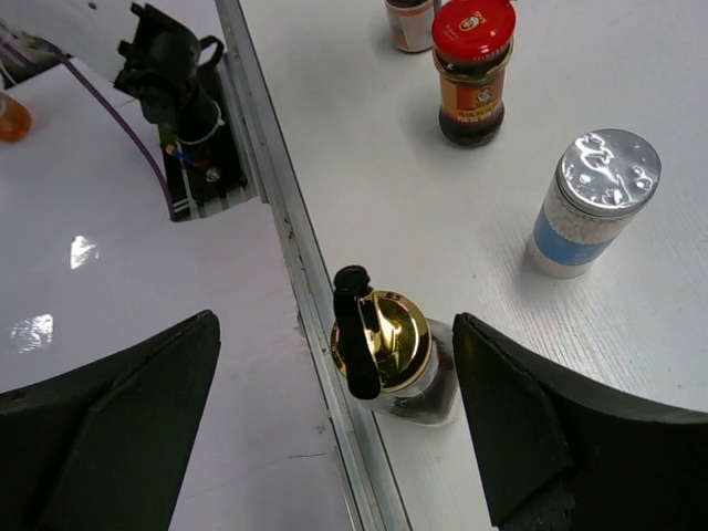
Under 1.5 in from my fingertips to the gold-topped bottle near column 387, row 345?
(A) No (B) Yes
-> (B) Yes
